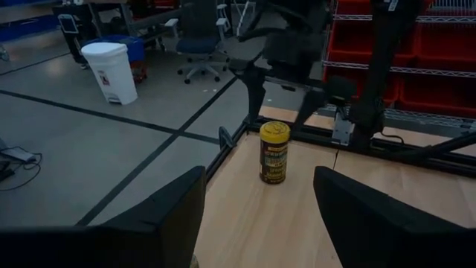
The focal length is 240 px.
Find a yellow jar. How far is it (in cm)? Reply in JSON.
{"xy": [274, 152], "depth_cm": 40.0}
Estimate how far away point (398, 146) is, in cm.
71.4
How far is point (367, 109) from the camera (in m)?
0.64
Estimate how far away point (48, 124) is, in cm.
242.9
